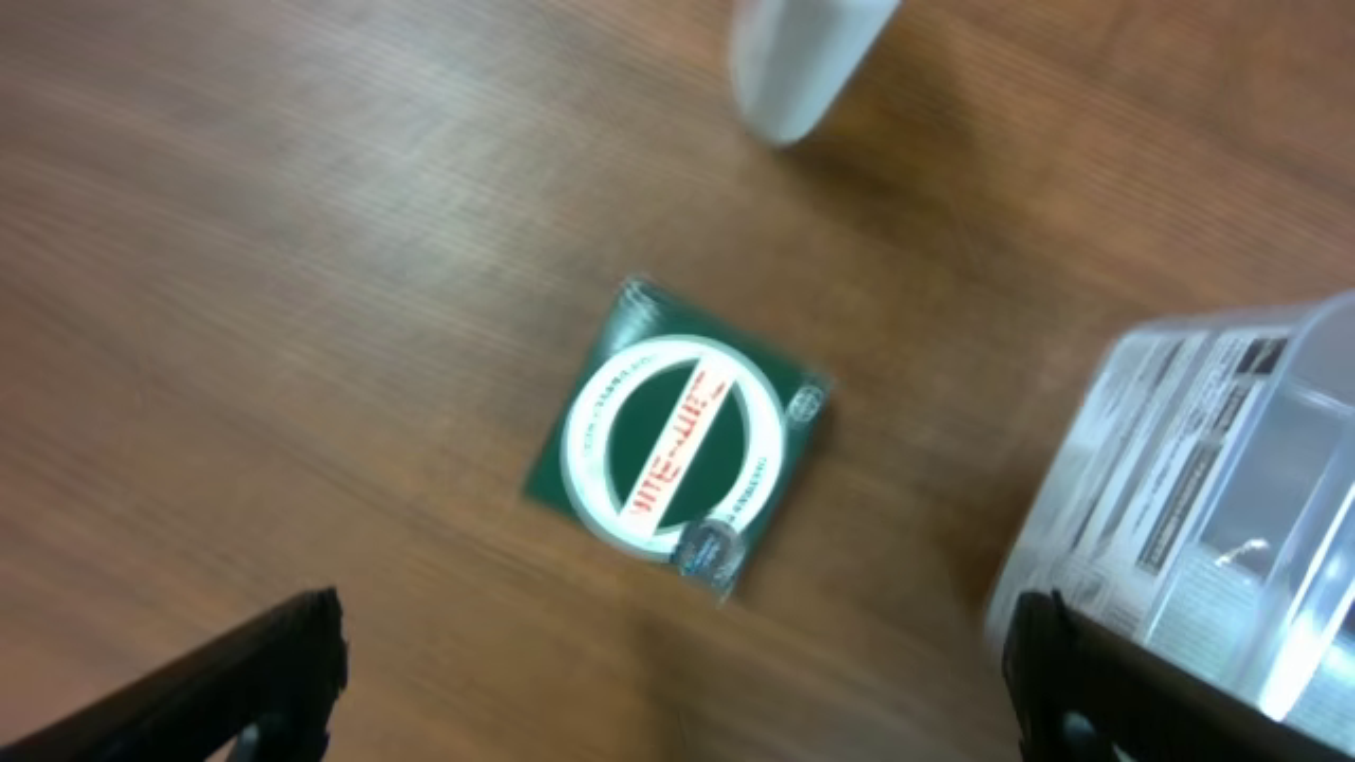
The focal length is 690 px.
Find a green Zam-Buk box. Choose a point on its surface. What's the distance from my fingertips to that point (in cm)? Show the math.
Where the fingertips would meet: at (671, 624), depth ≈ 9.5 cm
Green Zam-Buk box: at (680, 437), depth ≈ 17.9 cm
Forward = object depth - fingertip depth = 17.9 - 9.5 = 8.4 cm
Right of the fingertips ≈ 0.1 cm
Down from the fingertips ≈ -1.9 cm
Distance = √(forward² + right² + down²) = √(8.4² + 0.1² + (-1.9)²) = 8.6 cm
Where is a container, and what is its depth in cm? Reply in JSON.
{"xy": [1188, 538], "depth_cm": 13.7}
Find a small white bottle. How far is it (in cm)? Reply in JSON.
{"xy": [801, 41], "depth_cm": 13.3}
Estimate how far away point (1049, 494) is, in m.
0.190
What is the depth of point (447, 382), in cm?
20.4
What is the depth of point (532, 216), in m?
0.202
